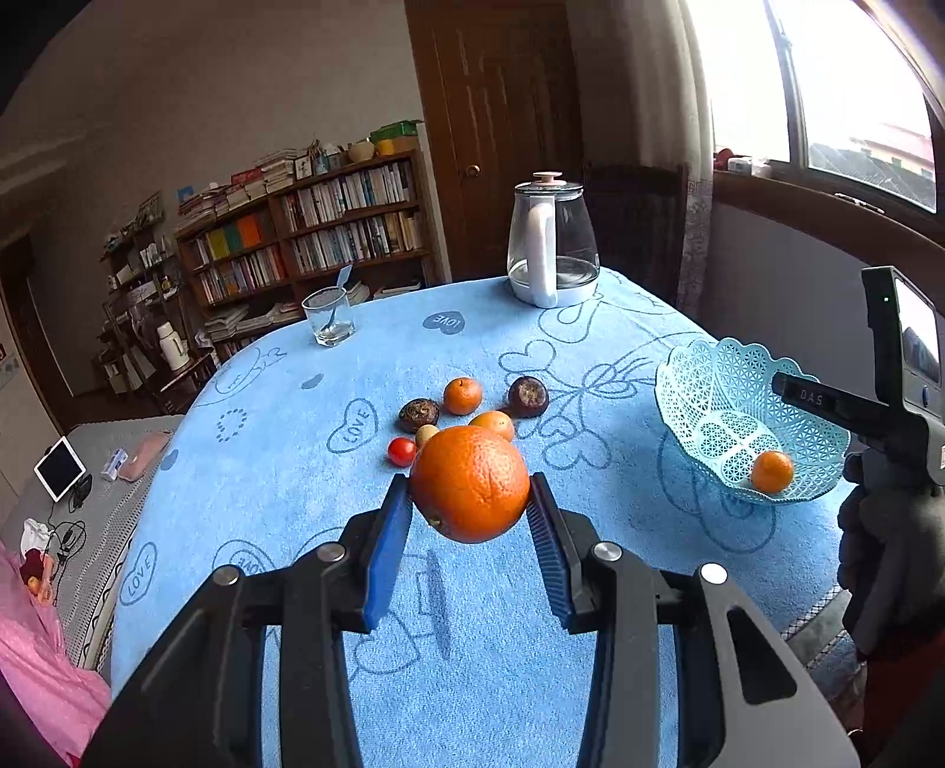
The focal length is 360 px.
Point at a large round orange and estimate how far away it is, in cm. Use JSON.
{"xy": [471, 484], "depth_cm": 9.9}
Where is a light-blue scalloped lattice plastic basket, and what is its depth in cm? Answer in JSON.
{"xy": [716, 401], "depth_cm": 32.4}
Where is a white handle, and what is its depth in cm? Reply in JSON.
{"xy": [539, 230], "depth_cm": 43.6}
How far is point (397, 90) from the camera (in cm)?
140.5
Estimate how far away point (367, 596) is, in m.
0.064
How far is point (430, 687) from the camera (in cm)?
16.7
